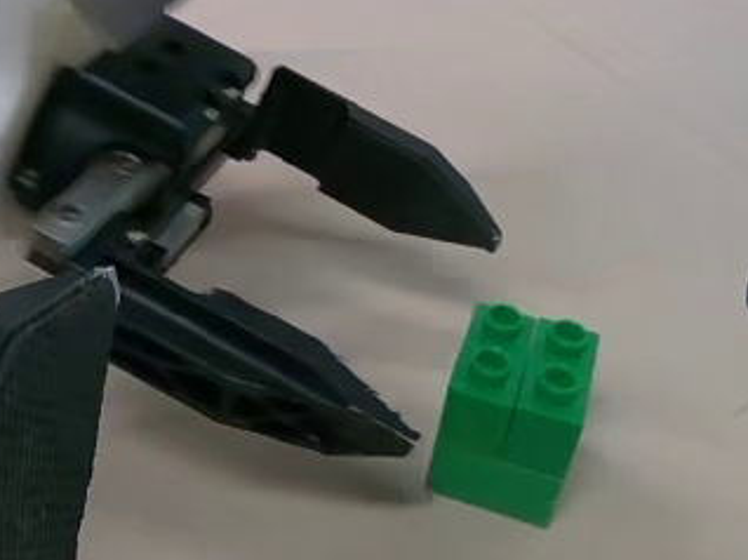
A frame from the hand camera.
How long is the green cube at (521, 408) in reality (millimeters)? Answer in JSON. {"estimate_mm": 46}
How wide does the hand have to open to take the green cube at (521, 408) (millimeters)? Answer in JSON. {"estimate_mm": 29}
